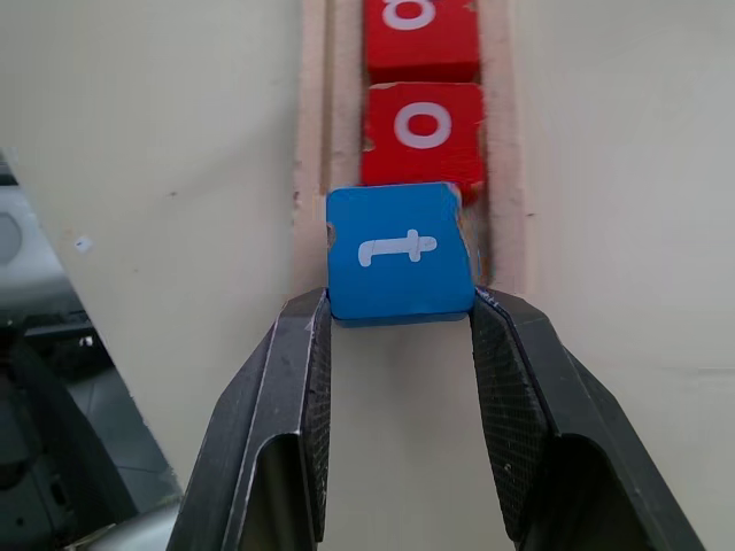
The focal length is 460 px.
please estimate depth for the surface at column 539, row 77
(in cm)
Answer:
Approximately 13.2 cm.
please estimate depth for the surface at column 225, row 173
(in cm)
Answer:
Approximately 13.9 cm.
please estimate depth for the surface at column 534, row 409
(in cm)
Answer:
Approximately 6.2 cm.
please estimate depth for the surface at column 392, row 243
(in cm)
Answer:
Approximately 9.9 cm.
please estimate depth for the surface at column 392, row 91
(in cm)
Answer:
Approximately 12.5 cm.
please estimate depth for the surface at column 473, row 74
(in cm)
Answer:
Approximately 12.9 cm.
